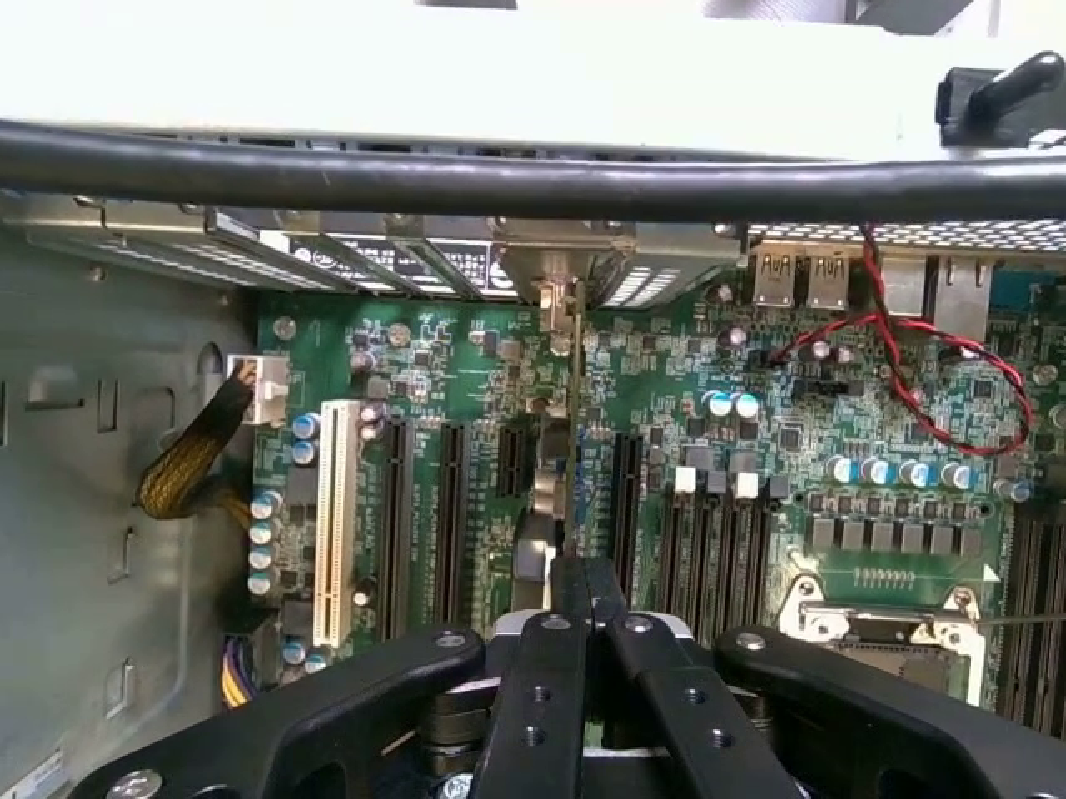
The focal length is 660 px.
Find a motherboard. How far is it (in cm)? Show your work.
Pixel: (453, 450)
Edges: (255, 460), (1034, 491)
Span in pixels = sqrt((1034 - 255)^2 + (491 - 460)^2) = 780 px
Actual span ≈ 27.4 cm
Distance from the camera = focal length * actual span / span in pixels = 660 * 27.4 / 780 = 23.2 cm
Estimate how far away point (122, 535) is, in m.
0.181
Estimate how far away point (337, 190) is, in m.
0.080
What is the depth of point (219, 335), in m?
0.224
